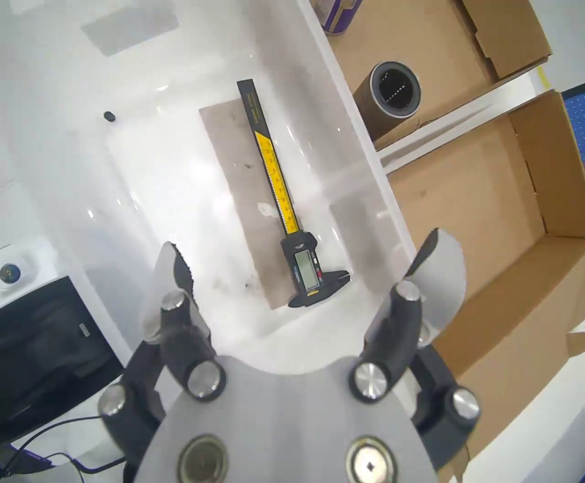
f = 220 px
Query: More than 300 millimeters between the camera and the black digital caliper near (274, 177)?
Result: No
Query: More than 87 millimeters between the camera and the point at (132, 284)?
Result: Yes
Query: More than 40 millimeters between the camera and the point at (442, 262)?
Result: Yes
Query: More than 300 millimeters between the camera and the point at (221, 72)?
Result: No
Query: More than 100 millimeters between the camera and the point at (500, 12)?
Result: Yes
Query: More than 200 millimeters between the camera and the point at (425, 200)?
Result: Yes
